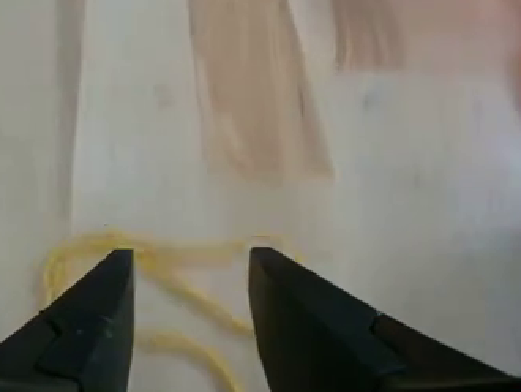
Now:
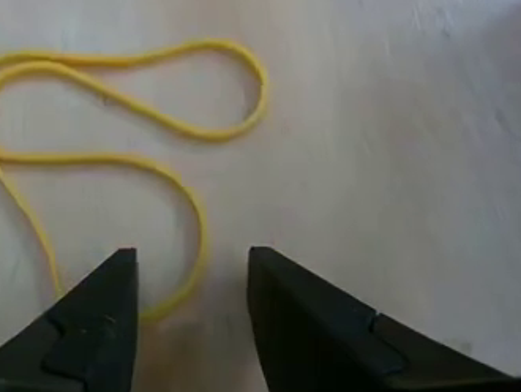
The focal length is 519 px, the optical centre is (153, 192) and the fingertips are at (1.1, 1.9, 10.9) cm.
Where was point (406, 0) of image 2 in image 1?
[432, 217]
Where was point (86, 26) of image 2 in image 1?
[158, 218]
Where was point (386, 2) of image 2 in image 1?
[414, 218]
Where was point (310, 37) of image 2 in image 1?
[346, 244]
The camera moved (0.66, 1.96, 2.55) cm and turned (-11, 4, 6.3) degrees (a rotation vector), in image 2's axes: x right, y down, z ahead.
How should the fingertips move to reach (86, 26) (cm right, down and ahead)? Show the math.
In image 1: (158, 218)
Lens distortion: small
Corrected for the turn = (158, 218) rotated by (11, -4, -6.3) degrees = (119, 119)
Disparity in y = 119 − 26 = 93 px
Pixels from centre = 119 − 192 = -73 px
Depth = (focal length × move down − pixels from centre × move ahead) ÷ disparity = (519 × 1.96 − (-73) × 2.55) ÷ 93 = (1017.24 − (-186.15)) ÷ 93 = 1203.39 ÷ 93 = 12.9 cm
Right of the camera = (x − centre x) × depth ÷ focal length = (86 − 153) × 12.9 ÷ 519 = -1.7 cm
Down from the camera = (y − centre y) × depth ÷ focal length = (26 − 192) × 12.9 ÷ 519 = -4.1 cm
From the fingertips = (right, down, depth) − fingertips = (-1.7, -4.1, 12.9) − (1.1, 1.9, 10.9) = (-2.8, -6.0, 2.0) cm
Is that point where the fingertips would close? no
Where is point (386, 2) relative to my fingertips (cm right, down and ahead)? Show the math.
In image 1: (414, 218)
Lens distortion: small
Corrected for the turn = (414, 218) rotated by (11, -4, -6.3) degrees = (369, 92)
Disparity in y = 92 − 2 = 90 px
Pixels from centre = 92 − 192 = -100 px
Depth = (focal length × move down − pixels from centre × move ahead) ÷ disparity = (519 × 1.96 − (-100) × 2.55) ÷ 90 = (1017.24 − (-255)) ÷ 90 = 1272.24 ÷ 90 = 14.1 cm
Right of the camera = (x − centre x) × depth ÷ focal length = (386 − 153) × 14.1 ÷ 519 = 6.3 cm
Down from the camera = (y − centre y) × depth ÷ focal length = (2 − 192) × 14.1 ÷ 519 = -5.2 cm
From the fingertips = (right, down, depth) − fingertips = (6.3, -5.2, 14.1) − (1.1, 1.9, 10.9) = (5.2, -7.1, 3.2) cm
Is that point where the fingertips would close? no
